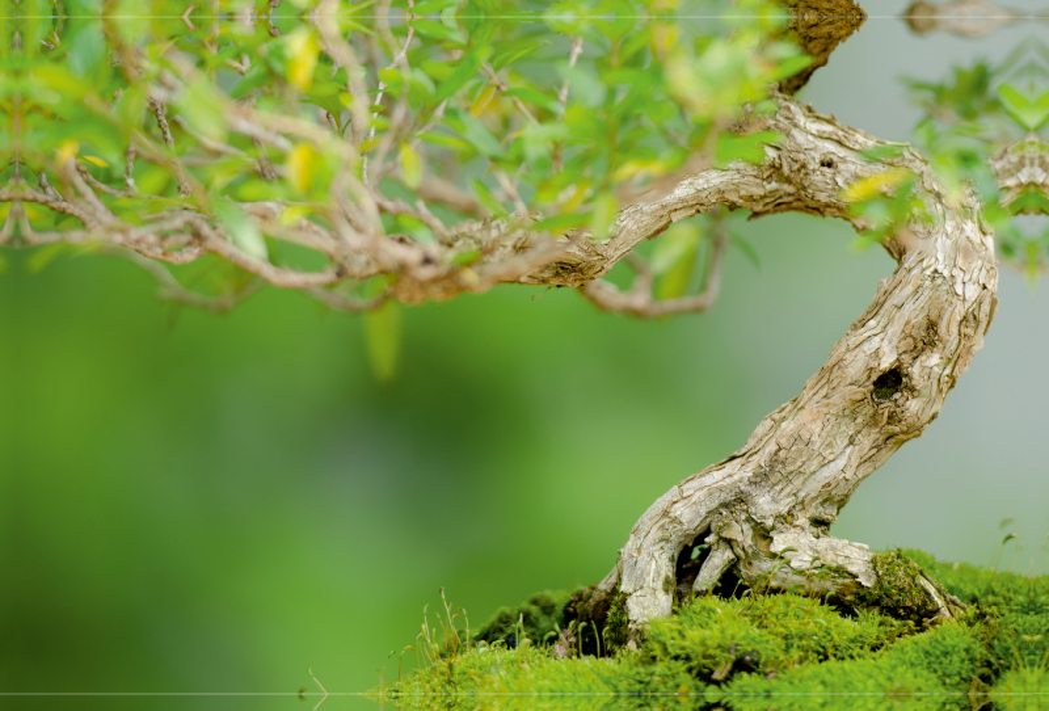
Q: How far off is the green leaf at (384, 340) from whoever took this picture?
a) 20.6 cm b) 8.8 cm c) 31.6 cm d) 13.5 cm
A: a) 20.6 cm
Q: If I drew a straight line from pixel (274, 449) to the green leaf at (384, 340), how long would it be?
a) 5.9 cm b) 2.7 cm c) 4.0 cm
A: c) 4.0 cm
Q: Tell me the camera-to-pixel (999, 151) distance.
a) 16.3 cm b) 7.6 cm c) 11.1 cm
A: a) 16.3 cm
